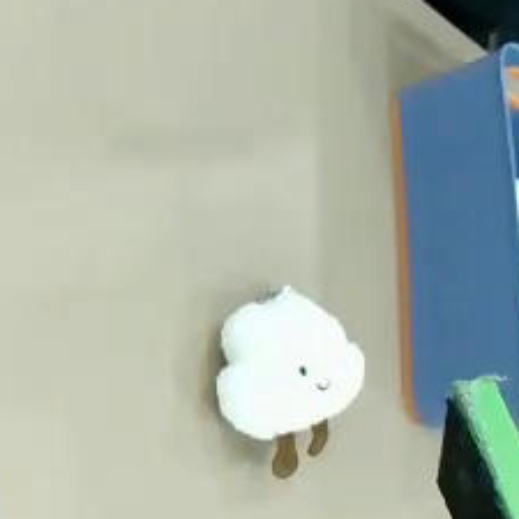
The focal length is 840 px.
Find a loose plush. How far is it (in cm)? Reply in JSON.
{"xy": [289, 356], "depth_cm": 41.3}
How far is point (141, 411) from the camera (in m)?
0.381
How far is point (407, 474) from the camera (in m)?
0.531
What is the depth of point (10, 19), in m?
0.371
